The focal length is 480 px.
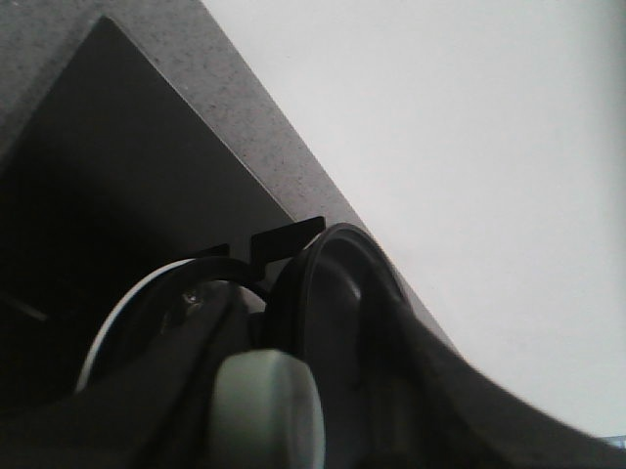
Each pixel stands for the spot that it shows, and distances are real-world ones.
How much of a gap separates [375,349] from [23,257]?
144mm

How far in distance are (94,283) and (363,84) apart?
0.28 m

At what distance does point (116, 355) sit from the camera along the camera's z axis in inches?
7.41

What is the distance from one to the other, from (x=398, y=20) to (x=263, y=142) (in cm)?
13.8

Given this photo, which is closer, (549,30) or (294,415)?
(294,415)

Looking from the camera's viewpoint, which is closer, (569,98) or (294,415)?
(294,415)

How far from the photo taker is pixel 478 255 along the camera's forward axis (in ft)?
1.87

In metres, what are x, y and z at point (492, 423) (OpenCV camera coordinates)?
(0.025, 0.029, 0.067)

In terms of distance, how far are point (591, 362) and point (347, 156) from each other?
1.878 ft

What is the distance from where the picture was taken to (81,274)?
0.672ft

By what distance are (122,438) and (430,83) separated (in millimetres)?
383

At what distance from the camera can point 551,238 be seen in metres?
0.53

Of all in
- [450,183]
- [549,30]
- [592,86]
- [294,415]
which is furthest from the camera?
[450,183]

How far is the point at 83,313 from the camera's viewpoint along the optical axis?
0.657 feet

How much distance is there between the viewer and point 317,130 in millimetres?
449

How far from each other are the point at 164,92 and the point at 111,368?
168 mm

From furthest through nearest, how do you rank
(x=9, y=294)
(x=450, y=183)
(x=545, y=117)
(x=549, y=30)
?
(x=450, y=183) → (x=545, y=117) → (x=549, y=30) → (x=9, y=294)

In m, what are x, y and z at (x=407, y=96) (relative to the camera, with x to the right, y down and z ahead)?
(0.080, -0.099, 0.409)

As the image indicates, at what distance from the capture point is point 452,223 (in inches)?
20.90

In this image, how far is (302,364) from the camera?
0.10 meters

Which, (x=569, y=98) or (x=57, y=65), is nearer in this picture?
(x=57, y=65)

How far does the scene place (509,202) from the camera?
0.49 metres

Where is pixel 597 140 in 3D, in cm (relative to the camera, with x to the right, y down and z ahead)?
(24.8, -6.4, 42.4)
